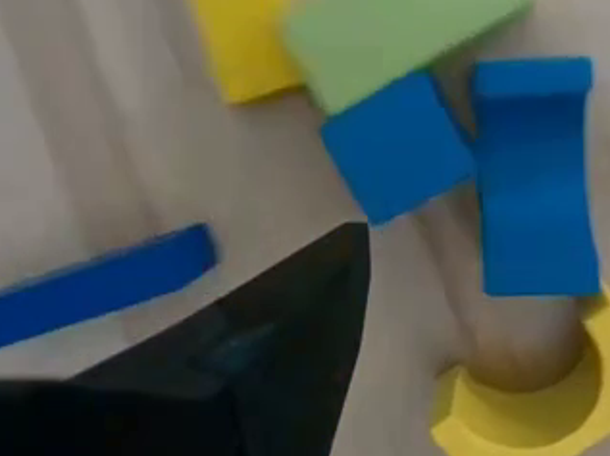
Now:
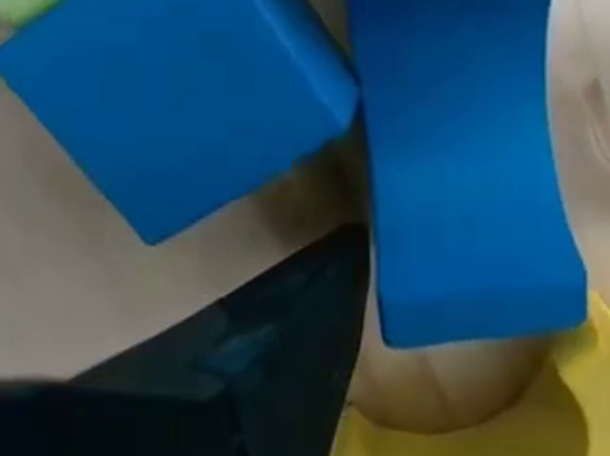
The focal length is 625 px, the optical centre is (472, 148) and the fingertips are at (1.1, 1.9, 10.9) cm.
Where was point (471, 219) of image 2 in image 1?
[537, 224]
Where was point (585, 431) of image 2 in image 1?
[601, 367]
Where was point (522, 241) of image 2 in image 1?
[564, 237]
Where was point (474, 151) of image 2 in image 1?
[540, 188]
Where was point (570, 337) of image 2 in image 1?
[591, 302]
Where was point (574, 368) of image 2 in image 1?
[592, 321]
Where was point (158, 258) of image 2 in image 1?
[378, 233]
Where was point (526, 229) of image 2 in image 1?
[567, 232]
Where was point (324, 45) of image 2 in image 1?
[462, 134]
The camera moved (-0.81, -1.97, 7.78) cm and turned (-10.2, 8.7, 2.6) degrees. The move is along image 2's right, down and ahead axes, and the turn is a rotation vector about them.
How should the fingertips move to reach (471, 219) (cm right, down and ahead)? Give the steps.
Match in image 1: (537, 224)
Lens distortion: small
Corrected for the turn = (537, 224) rotated by (10.2, -8.7, -2.6) degrees = (442, 111)
Parallax in y = 111 − 219 = -108 px
Pixels from centre = 111 − 148 = -37 px
Depth = (focal length × move down − pixels from centre × move ahead) ÷ parallax = (625 × (-1.97) − (-37) × 7.78) ÷ (-108) = (-1231.25 − (-287.86)) ÷ (-108) = -943.39 ÷ (-108) = 8.7 cm
Right of the camera = (x − centre x) × depth ÷ focal length = (471 − 472) × 8.7 ÷ 625 = 0.0 cm
Down from the camera = (y − centre y) × depth ÷ focal length = (219 − 148) × 8.7 ÷ 625 = 1.0 cm
Offset = (right, down, depth) − fingertips = (0.0, 1.0, 8.7) − (1.1, 1.9, 10.9) = (-1.1, -0.9, -2.2) cm
Is that point where the fingertips would close? maybe
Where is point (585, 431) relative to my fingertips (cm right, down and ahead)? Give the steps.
Match in image 1: (601, 367)
Lens distortion: small
Corrected for the turn = (601, 367) rotated by (10.2, -8.7, -2.6) degrees = (507, 242)
Parallax in y = 242 − 431 = -189 px
Pixels from centre = 242 − 148 = 94 px
Depth = (focal length × move down − pixels from centre × move ahead) ÷ parallax = (625 × (-1.97) − 94 × 7.78) ÷ (-189) = (-1231.25 − 731.32) ÷ (-189) = -1962.57 ÷ (-189) = 10.4 cm
Right of the camera = (x − centre x) × depth ÷ focal length = (585 − 472) × 10.4 ÷ 625 = 1.9 cm
Down from the camera = (y − centre y) × depth ÷ focal length = (431 − 148) × 10.4 ÷ 625 = 4.7 cm
Offset = (right, down, depth) − fingertips = (1.9, 4.7, 10.4) − (1.1, 1.9, 10.9) = (0.8, 2.8, -0.5) cm
Is that point where the fingertips would close? no
